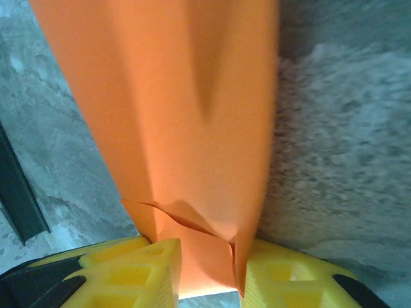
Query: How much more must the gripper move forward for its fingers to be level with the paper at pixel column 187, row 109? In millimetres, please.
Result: 10mm in the pointing direction.
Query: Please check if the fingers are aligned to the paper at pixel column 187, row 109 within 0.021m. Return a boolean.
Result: False
